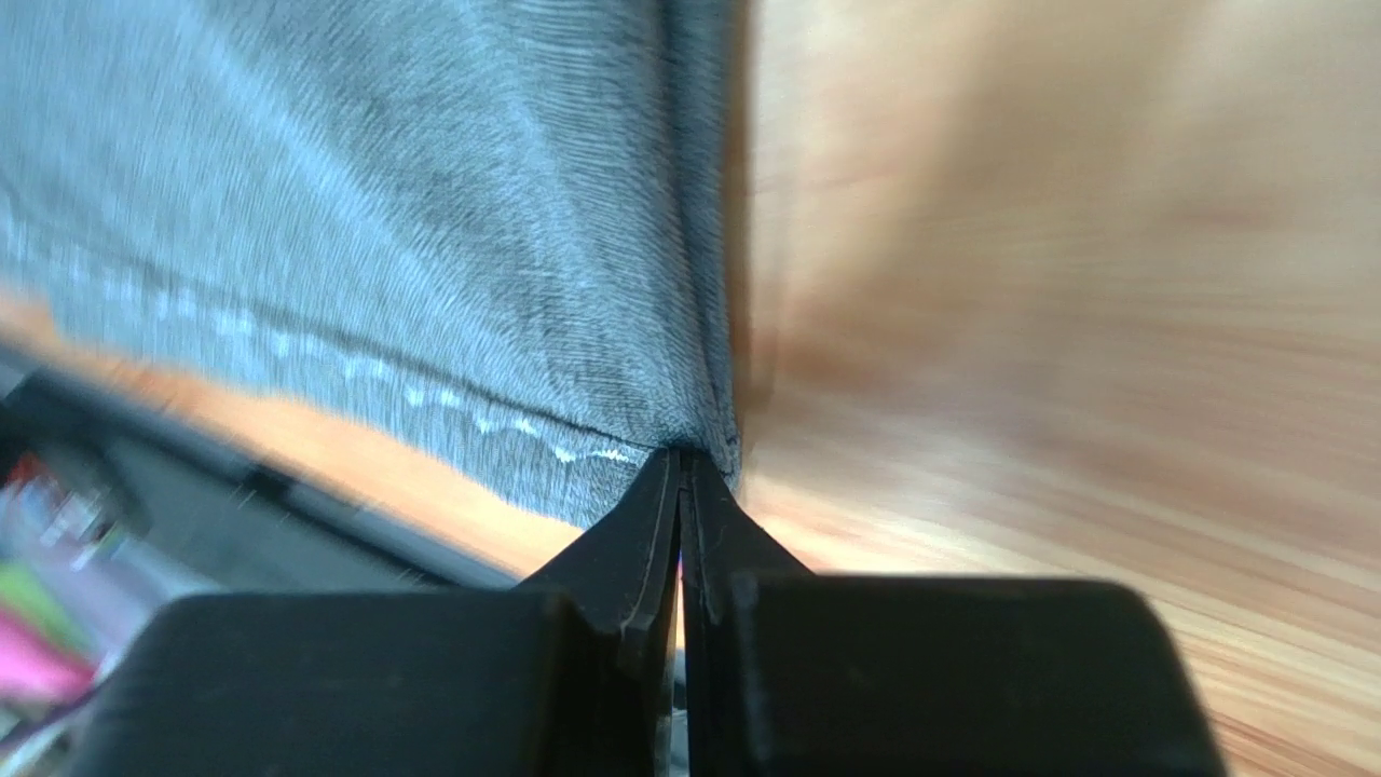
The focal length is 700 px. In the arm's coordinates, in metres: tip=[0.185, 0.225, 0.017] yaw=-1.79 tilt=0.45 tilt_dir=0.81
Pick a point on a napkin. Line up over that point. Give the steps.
Napkin: pixel (405, 210)
Where the gripper would land: (696, 437)
Gap right in the image ≈ -0.068 m
Gap up in the image ≈ 0.043 m
Image right, in the arm's axes = (cos(yaw), sin(yaw)) = (cos(-1.79), sin(-1.79)) = (-0.217, -0.976)
Image up, in the arm's axes = (-sin(yaw), cos(yaw)) = (0.976, -0.217)
Move = gap right × image right + gap up × image up = -0.068 × (-0.217, -0.976) + 0.043 × (0.976, -0.217) = (0.057, 0.057) m
Target = tip + move = (0.185, 0.225) + (0.057, 0.057) = (0.242, 0.282) m
Distance to move = √(0.057² + 0.057²) = 0.081 m
Lined up to begin with (within 0.02 m)? 0.081 ≥ 0.02, so no
